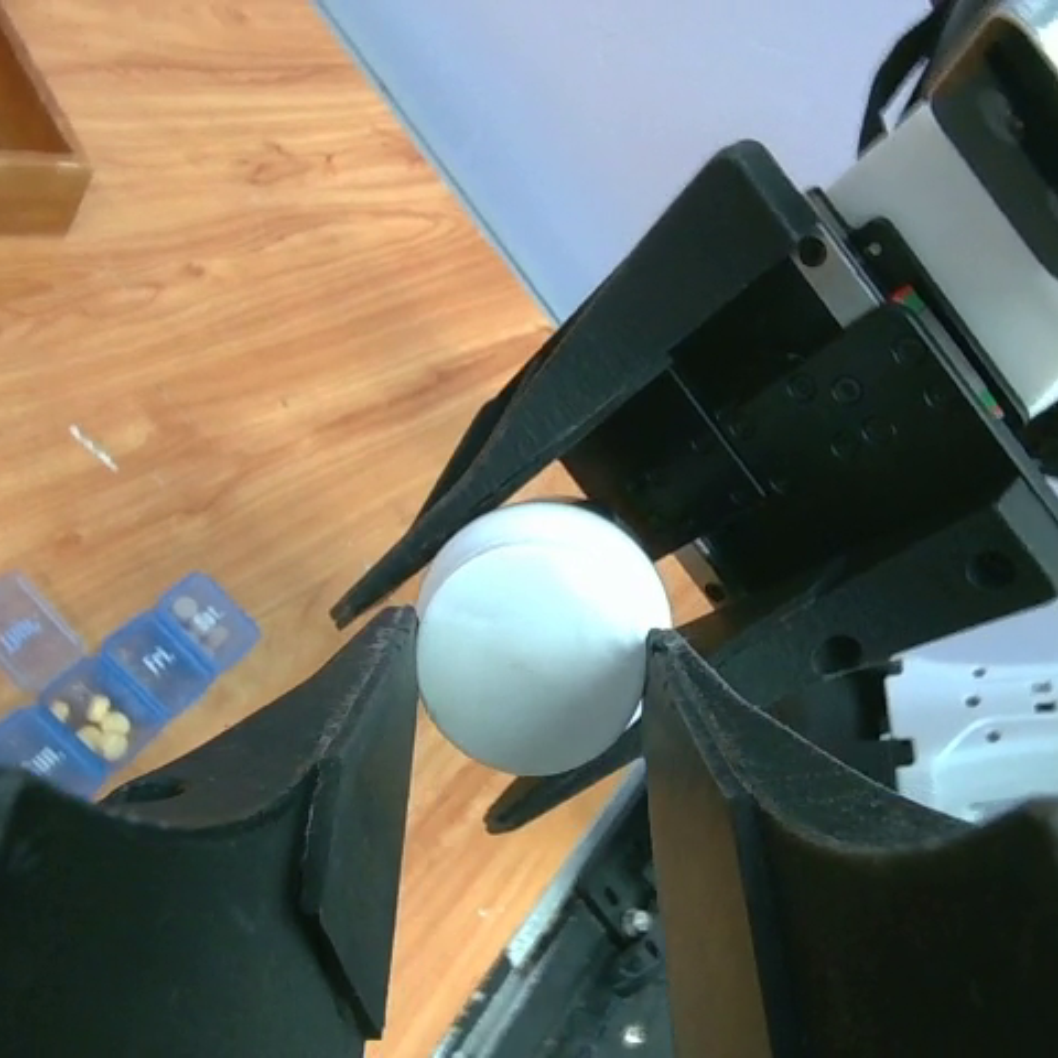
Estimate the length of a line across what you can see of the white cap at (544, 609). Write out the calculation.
Physical span ≈ 5.0 cm
Endpoints: (484, 764), (584, 507)
Apparent span = √((584 - 484)² + (764 - 507)²) = 276 px
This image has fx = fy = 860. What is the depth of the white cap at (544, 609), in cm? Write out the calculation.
Distance = focal length × physical span / apparent span = 860 × 5.0 / 276 = 15.6 cm
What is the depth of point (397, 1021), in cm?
7.6
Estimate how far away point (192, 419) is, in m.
0.42
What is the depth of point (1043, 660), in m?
0.67
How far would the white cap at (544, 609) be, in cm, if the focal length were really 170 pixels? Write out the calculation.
Distance = focal length × physical span / apparent span = 170 × 5.0 / 276 = 3.1 cm
